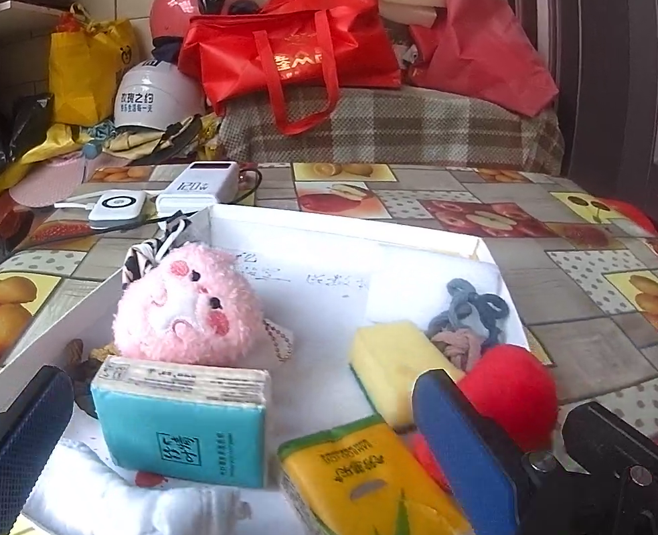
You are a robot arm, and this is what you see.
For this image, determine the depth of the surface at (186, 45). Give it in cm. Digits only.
66.7
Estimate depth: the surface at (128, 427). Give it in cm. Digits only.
14.5
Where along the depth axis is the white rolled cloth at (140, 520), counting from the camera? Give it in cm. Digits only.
9.8
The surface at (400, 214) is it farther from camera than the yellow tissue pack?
yes
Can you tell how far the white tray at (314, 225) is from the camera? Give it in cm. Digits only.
35.0
